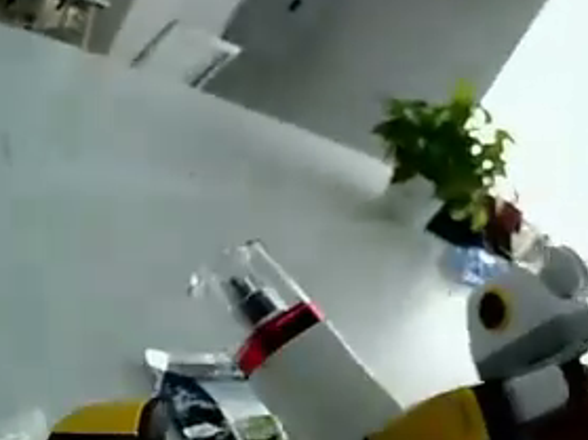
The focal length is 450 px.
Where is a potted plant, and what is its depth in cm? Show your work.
Position in the image: (445, 148)
Opposite edges: (435, 104), (462, 223)
Size in the image = √((462 − 435)² + (223 − 104)²) = 122 px
Actual size ≈ 29.7 cm
Distance from the camera = focal length × actual size / size in the image = 450 × 29.7 / 122 = 109.5 cm
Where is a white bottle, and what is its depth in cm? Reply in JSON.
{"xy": [304, 373], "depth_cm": 16.3}
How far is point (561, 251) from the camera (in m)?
0.26
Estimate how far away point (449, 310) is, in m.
0.72
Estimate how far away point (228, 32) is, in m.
3.19
